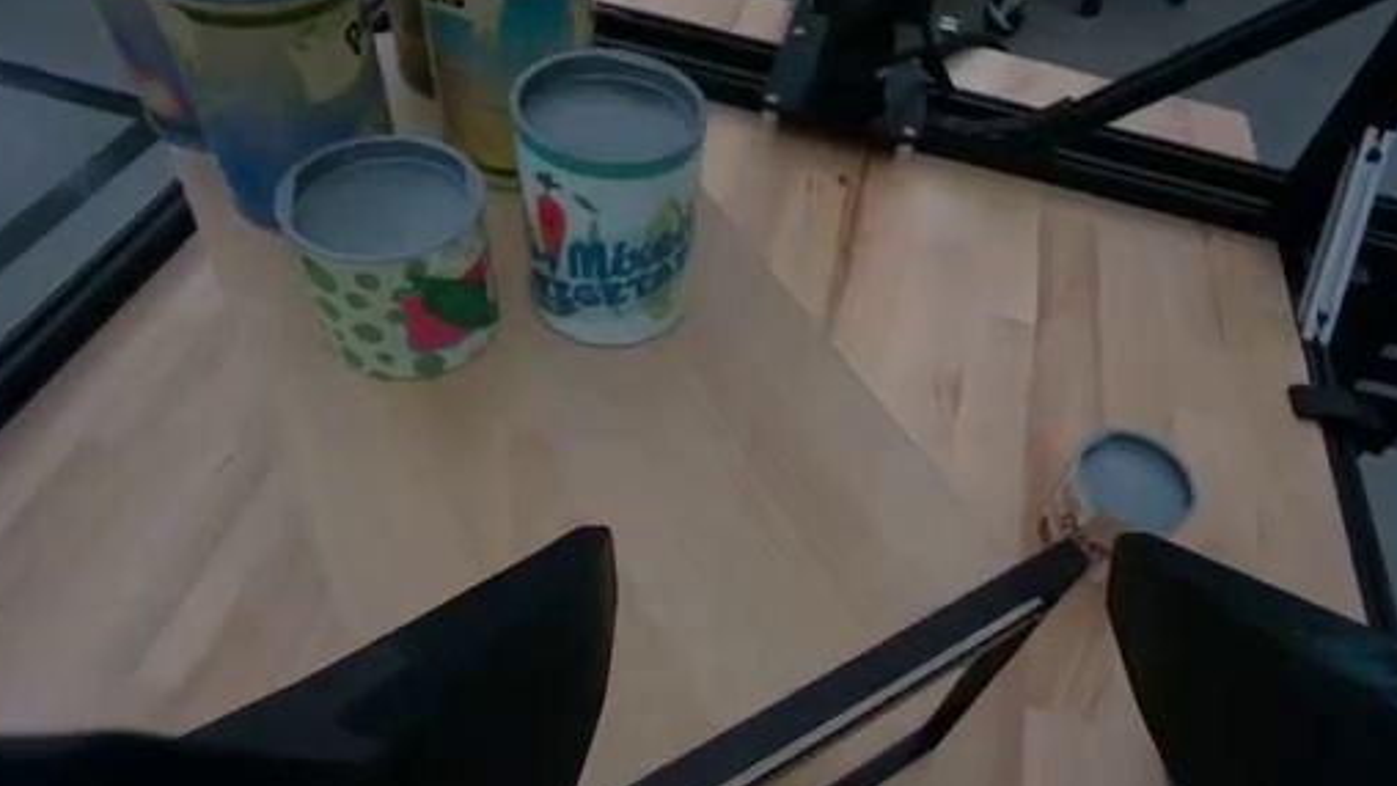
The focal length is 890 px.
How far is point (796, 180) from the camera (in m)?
0.656
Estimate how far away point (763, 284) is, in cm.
37.1
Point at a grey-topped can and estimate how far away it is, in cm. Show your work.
Pixel: (383, 196)
Endpoints: (374, 137), (398, 378)
Size in pixels = sqrt((398 - 374)^2 + (378 - 137)^2) = 242 px
Actual size ≈ 8.2 cm
Distance from the camera = focal length * actual size / size in pixels = 890 * 8.2 / 242 = 30.2 cm
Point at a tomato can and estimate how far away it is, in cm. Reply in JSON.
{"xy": [144, 61], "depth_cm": 34.0}
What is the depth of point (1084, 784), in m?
0.410
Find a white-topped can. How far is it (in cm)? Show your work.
Pixel: (609, 111)
Endpoints: (609, 50), (609, 344)
Size in pixels = 344 - 50 = 294 px
Actual size ≈ 10.3 cm
Distance from the camera = focal length * actual size / size in pixels = 890 * 10.3 / 294 = 31.2 cm
